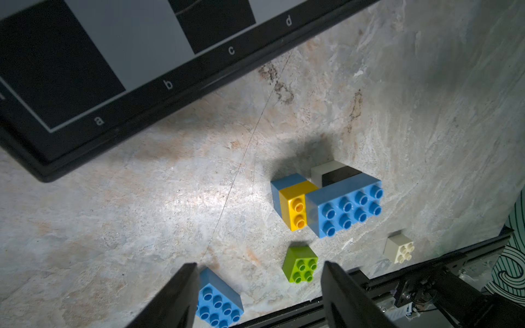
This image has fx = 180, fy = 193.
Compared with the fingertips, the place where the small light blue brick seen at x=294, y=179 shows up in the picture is higher.
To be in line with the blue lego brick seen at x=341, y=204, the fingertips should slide 65 mm to the right.
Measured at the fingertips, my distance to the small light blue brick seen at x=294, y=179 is 101 mm.
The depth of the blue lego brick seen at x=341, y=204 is 146 mm.
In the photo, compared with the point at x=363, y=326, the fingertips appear higher.
